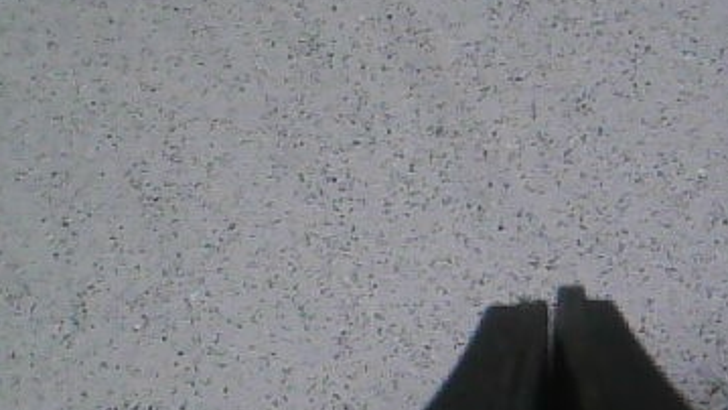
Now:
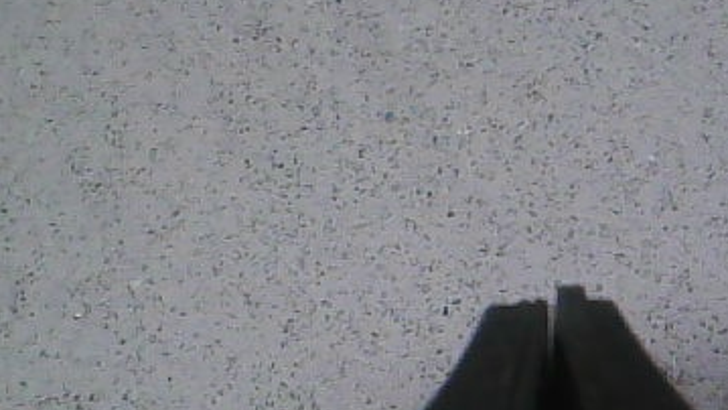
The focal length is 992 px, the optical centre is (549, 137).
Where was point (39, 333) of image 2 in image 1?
[99, 345]
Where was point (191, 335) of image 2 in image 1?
[247, 347]
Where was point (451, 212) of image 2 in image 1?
[501, 225]
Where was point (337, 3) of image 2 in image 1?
[388, 18]
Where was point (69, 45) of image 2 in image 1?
[128, 62]
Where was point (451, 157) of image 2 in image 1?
[501, 170]
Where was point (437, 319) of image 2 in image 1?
hidden
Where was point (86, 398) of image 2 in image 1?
[144, 409]
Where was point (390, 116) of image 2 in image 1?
[440, 130]
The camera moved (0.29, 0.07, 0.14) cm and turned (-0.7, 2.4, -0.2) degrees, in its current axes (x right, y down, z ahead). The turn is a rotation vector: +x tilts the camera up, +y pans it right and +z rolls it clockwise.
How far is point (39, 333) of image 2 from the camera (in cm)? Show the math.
Match in image 1: (99, 345)
Lens distortion: small
Without the rotation = (99, 345) rotated by (0.7, -2.4, 0.2) degrees = (48, 335)
Shift in x = 48 - 39 = 9 px, too small to triangulate
Depth by eye ≈ 40.5 cm
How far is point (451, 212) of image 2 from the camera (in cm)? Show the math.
Match in image 1: (501, 225)
Lens distortion: small
Without the rotation = (501, 225) rotated by (0.7, -2.4, 0.2) degrees = (459, 213)
Shift in x = 459 - 451 = 8 px, too small to triangulate
Depth by eye ≈ 38.4 cm
